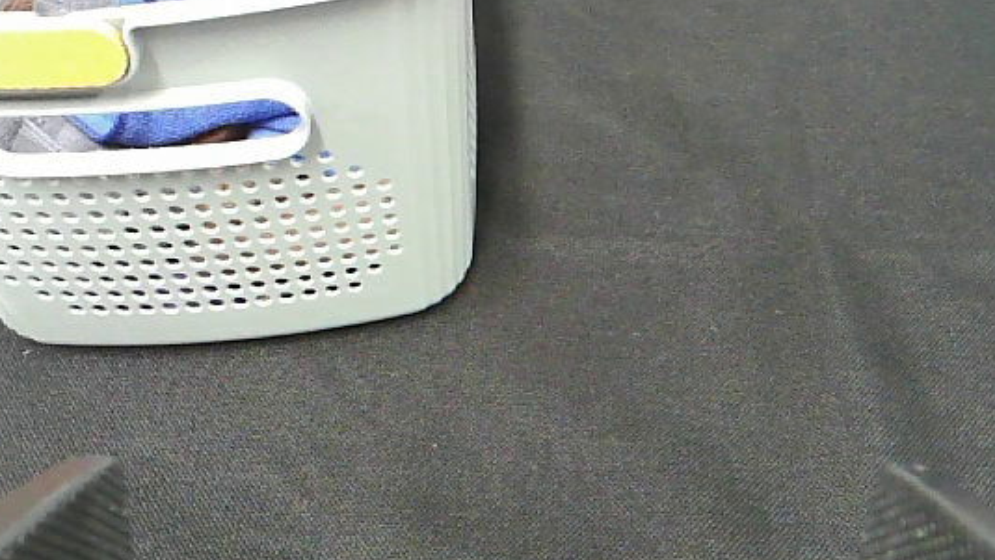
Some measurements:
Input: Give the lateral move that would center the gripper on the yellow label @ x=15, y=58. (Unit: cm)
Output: left: 15.1
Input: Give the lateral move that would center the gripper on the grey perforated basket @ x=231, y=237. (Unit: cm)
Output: left: 10.9
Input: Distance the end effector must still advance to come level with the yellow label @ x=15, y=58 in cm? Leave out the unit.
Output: 20.0
